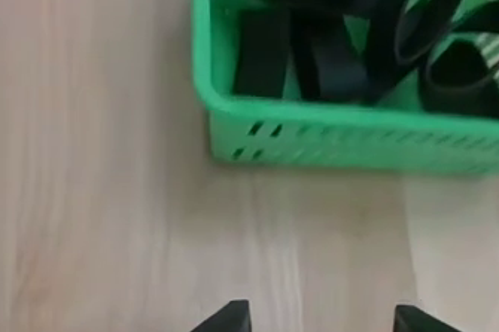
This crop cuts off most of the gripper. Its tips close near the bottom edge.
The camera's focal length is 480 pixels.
The green basket seen at (398, 124) is on the left or the right of the end effector? Tell me briefly.
The green basket seen at (398, 124)? right.
how much further forward from the gripper tips to the green basket seen at (398, 124)
Tell me briefly.
4cm or so.
